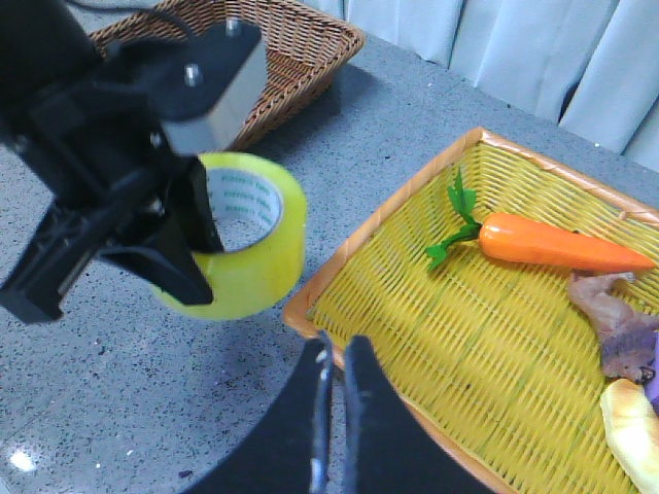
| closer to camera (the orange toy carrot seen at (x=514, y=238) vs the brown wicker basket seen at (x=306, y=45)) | the orange toy carrot |
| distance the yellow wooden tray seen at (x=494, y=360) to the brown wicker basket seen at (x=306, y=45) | 443 millimeters |
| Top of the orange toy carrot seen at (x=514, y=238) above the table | 49 millimeters |
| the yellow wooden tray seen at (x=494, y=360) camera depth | 397 millimeters |
